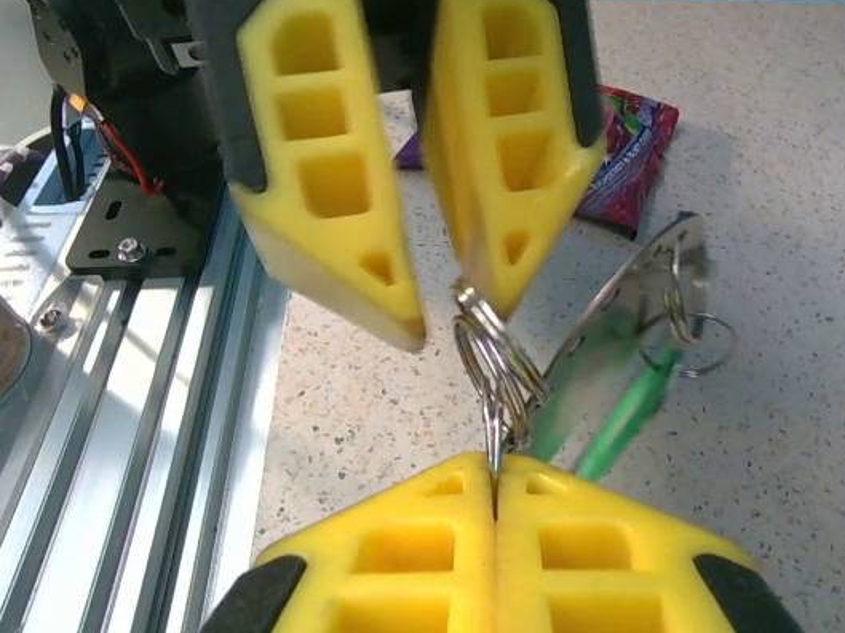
Which direction and how far sideways to align the fingertips with the can at (0, 330)? left 220 mm
How far does the hand need to go straight ahead to be even with the can at (0, 330)? about 164 mm
